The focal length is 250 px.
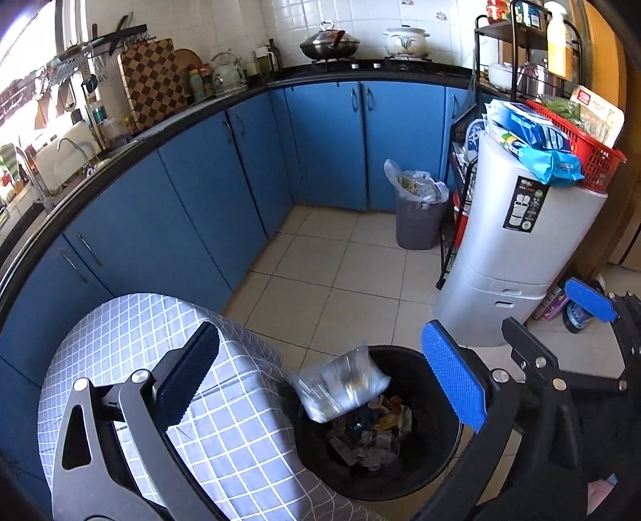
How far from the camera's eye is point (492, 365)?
69.9cm

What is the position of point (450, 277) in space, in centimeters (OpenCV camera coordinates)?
(44.1, 6.3, 74.8)

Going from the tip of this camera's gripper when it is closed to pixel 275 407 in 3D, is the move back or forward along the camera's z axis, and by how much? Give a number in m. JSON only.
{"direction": "forward", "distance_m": 0.097}

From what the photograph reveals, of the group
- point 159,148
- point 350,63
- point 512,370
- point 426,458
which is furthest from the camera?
point 350,63

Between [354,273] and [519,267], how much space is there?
0.724m

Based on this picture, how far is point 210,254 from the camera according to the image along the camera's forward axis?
89.3 centimetres

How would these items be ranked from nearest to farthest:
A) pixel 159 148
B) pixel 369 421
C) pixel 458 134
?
1. pixel 369 421
2. pixel 159 148
3. pixel 458 134

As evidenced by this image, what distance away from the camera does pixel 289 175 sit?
4.483 ft

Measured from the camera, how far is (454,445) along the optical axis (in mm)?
209

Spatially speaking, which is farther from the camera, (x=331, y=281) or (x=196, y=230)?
(x=331, y=281)

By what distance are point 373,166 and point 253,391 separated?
1152mm

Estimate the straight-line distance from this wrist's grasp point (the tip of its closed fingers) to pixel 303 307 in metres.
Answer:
0.906

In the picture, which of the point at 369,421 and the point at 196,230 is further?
the point at 196,230

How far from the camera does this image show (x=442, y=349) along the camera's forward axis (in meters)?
0.088

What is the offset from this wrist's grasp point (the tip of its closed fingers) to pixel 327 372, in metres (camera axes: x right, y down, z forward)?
(0.011, 0.115, 0.168)

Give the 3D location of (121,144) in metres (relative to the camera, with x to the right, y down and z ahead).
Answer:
(-0.734, -0.422, 0.619)

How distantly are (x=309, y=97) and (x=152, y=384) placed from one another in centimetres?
121.4

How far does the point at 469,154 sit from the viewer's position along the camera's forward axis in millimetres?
581

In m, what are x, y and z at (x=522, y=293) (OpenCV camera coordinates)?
(0.590, 0.102, 0.537)

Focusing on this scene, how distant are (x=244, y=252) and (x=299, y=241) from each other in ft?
1.036

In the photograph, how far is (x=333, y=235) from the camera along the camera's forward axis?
4.295ft

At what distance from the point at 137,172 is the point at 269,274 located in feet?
2.515

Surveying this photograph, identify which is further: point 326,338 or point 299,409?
point 326,338

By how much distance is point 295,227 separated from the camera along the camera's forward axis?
54.64 inches

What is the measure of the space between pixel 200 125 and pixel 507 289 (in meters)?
1.104

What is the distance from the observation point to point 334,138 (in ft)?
3.638

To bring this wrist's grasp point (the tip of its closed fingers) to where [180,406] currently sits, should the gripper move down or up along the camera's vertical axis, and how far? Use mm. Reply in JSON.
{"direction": "down", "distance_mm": 18}
